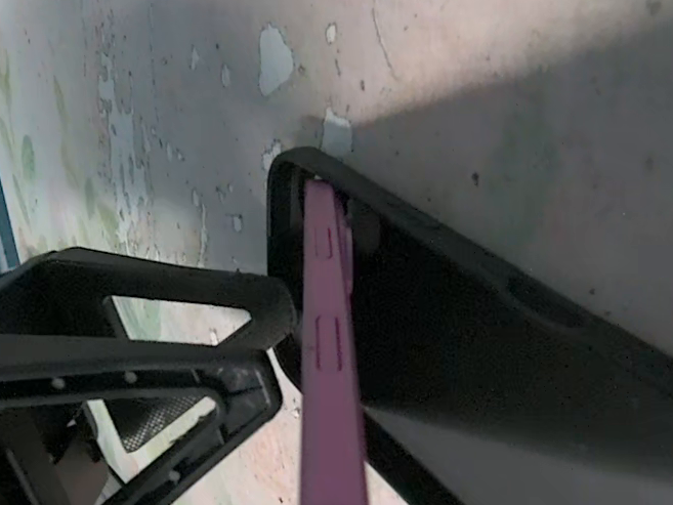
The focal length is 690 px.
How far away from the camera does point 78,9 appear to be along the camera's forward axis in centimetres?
35.0

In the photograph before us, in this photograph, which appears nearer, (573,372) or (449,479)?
(573,372)

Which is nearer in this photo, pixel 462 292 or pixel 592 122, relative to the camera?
pixel 592 122

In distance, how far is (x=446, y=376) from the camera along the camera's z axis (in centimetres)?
16.8

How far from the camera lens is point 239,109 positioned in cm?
23.8

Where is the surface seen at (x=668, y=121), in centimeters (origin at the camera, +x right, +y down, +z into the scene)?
(5.6, -2.0, 12.0)

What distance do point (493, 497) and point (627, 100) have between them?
0.090m

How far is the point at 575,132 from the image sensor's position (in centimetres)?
13.5

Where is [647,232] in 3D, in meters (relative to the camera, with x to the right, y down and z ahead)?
(0.056, -0.003, 0.126)

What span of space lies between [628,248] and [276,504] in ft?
0.648

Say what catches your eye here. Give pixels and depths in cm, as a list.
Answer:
- phone (332, 485): 7.6 cm
- case (583, 454): 14.0 cm

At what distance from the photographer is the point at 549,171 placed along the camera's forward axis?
0.462 ft

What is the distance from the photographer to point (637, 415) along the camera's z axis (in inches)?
5.02

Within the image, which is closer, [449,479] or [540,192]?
[540,192]

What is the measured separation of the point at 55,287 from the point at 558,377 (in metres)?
0.136

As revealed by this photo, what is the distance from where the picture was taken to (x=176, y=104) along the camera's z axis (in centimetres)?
27.8

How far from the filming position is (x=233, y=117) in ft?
0.796

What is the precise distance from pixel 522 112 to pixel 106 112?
0.255 meters
